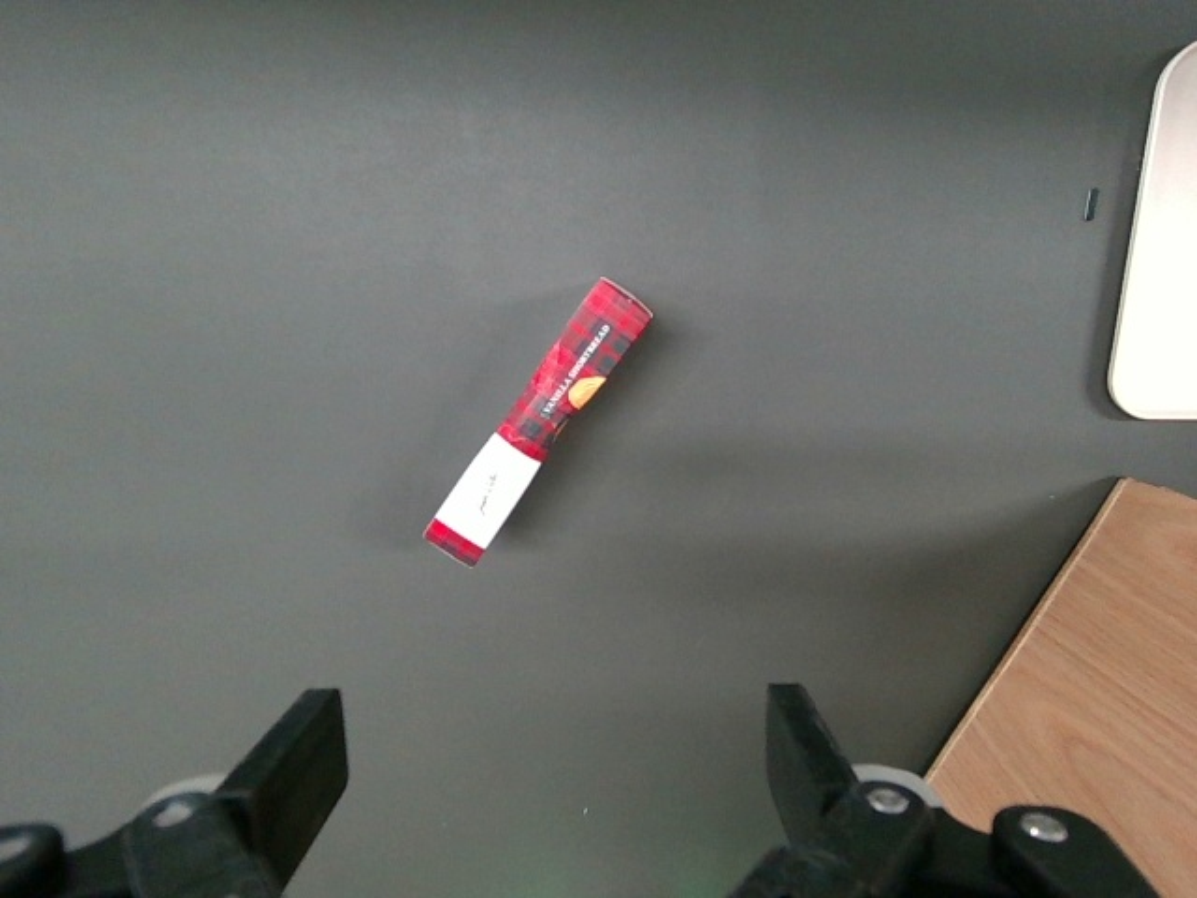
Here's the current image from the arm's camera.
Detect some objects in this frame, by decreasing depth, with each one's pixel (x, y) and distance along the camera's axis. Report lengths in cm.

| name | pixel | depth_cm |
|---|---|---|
| wooden board | [1091, 709] | 51.4 |
| red snack packet | [608, 320] | 46.4 |

